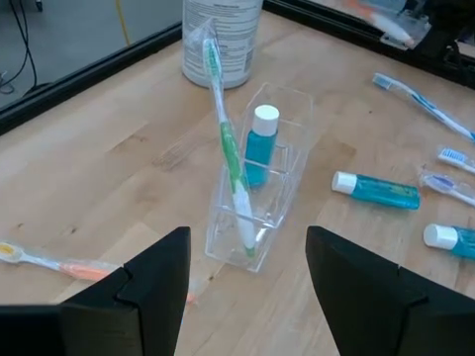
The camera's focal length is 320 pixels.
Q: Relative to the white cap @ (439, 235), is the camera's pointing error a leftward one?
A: yes
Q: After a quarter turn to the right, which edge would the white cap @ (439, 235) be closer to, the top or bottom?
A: bottom
